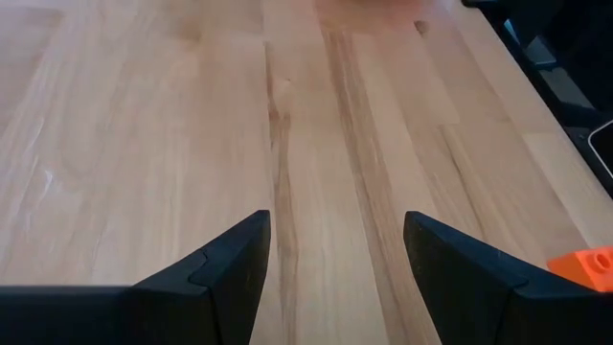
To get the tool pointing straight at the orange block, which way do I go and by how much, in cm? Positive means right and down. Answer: [12.9, 4.1]
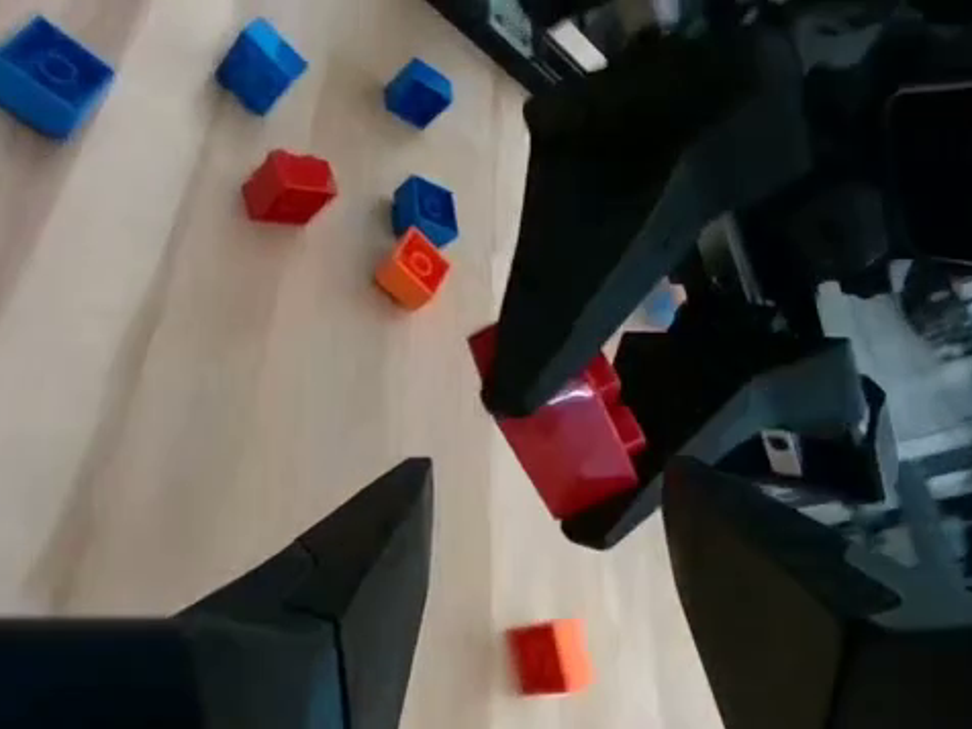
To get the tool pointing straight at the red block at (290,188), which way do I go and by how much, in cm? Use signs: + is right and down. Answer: [-9.6, -2.7]
